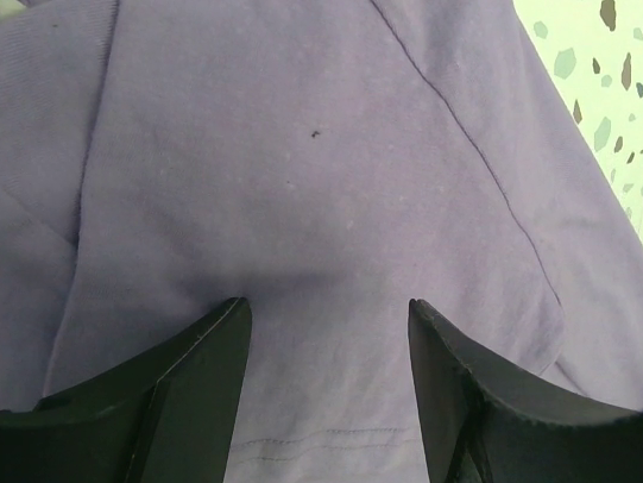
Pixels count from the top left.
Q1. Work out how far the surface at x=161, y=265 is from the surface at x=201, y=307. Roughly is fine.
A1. I'd say 2 cm.

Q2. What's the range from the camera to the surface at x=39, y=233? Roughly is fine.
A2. Approximately 12 cm.

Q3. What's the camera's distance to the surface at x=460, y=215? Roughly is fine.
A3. Depth: 19 cm.

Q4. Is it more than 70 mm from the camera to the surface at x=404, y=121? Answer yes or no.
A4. Yes

